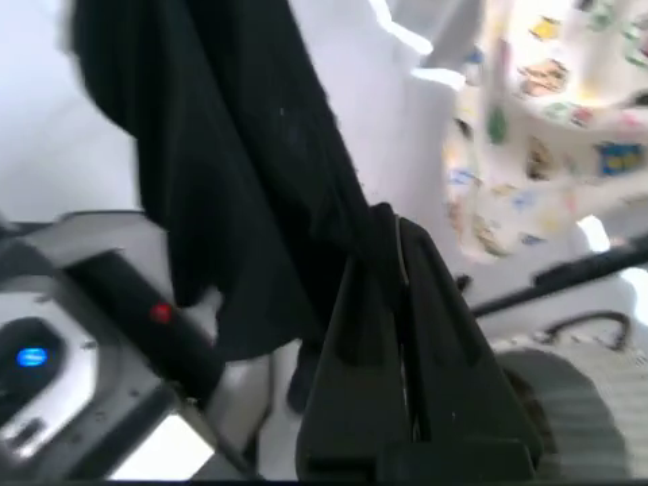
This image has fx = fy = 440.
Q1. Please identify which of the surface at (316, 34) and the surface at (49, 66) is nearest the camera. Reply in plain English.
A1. Of the surface at (316, 34) and the surface at (49, 66), the shallower in depth is the surface at (49, 66).

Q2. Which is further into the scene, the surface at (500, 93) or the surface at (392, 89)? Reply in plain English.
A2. Between the surface at (500, 93) and the surface at (392, 89), the greater distance from the camera belongs to the surface at (392, 89).

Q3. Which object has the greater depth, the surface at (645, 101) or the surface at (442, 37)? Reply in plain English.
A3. Measured from the camera, the farther of the surface at (645, 101) and the surface at (442, 37) is the surface at (442, 37).

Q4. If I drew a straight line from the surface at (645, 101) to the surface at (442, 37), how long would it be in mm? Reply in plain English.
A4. The distance from the surface at (645, 101) to the surface at (442, 37) is 979 millimetres.

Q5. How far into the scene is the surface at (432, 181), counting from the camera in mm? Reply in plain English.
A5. The depth at the surface at (432, 181) is 1207 millimetres.

